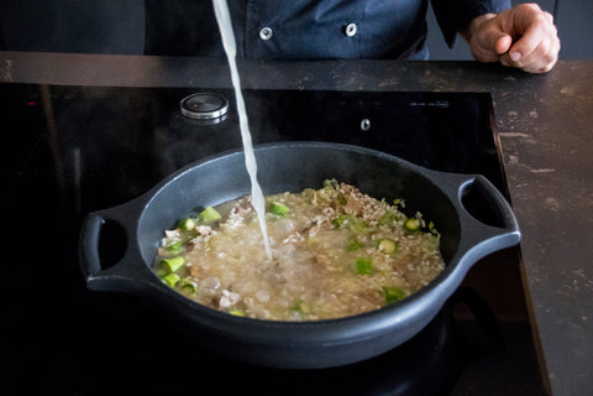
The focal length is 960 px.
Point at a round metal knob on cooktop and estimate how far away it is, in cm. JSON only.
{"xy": [204, 107], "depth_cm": 108.1}
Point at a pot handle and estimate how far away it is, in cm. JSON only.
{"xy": [124, 265], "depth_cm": 76.1}
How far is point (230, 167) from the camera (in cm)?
94.0
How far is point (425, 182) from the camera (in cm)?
88.0
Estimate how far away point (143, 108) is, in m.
1.09
